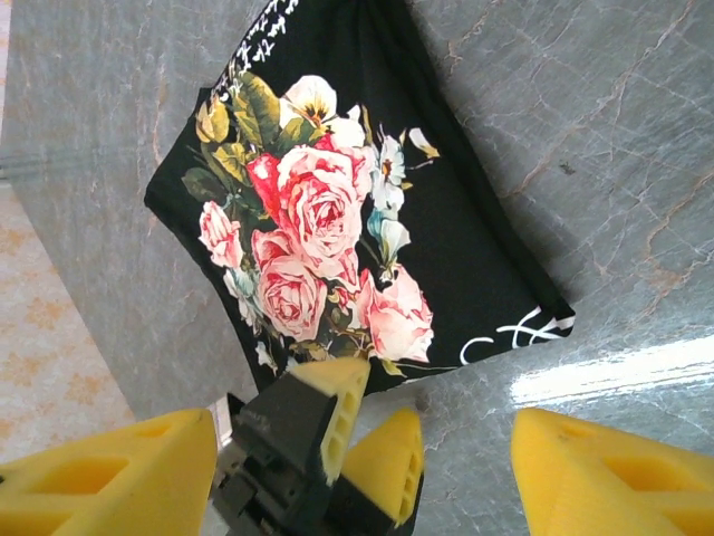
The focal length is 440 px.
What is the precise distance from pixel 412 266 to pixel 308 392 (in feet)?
0.262

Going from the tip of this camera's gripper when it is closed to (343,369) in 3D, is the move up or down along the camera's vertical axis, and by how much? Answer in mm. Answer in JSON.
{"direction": "down", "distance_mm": 20}

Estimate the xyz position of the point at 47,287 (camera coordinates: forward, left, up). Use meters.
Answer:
(0.737, 0.537, -0.040)

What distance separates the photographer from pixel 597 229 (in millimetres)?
191

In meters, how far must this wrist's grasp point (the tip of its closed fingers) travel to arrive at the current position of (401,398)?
0.218

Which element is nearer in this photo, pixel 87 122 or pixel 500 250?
pixel 500 250

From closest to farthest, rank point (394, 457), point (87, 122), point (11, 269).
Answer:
1. point (394, 457)
2. point (87, 122)
3. point (11, 269)

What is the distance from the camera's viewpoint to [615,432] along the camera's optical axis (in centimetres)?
7.7

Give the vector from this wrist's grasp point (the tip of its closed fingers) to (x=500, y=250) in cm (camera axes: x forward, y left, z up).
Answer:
(9.5, -6.0, 4.1)

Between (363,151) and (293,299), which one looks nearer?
(363,151)

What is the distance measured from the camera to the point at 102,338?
2.206 feet

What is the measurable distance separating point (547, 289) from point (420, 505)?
21.8 centimetres

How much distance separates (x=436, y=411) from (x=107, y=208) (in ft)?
1.443

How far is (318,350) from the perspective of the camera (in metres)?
0.281

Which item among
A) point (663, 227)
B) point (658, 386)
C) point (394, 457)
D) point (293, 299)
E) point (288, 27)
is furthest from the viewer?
point (293, 299)

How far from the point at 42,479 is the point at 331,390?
154 millimetres

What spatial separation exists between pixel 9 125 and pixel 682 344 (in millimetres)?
816

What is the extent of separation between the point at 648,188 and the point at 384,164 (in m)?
0.112

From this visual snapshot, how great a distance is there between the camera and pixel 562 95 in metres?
0.183

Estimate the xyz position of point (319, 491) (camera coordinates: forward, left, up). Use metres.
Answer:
(0.206, 0.020, -0.108)

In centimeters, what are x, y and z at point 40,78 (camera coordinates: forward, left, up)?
(50.6, 37.6, 21.7)

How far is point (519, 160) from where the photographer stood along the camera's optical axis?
0.663 feet

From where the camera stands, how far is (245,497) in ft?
0.685

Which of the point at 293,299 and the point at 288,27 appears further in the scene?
the point at 293,299

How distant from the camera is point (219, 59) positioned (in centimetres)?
30.7

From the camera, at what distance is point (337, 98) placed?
225 millimetres

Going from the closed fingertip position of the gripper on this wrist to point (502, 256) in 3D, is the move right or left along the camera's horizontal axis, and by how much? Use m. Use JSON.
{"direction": "right", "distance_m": 0.060}
